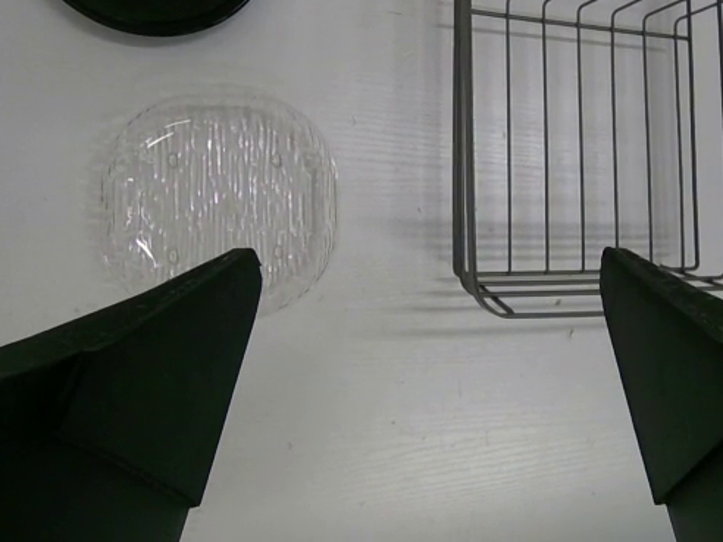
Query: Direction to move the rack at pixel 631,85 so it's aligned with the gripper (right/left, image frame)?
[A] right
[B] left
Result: B
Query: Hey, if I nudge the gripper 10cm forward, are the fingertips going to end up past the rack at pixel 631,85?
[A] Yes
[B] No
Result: B
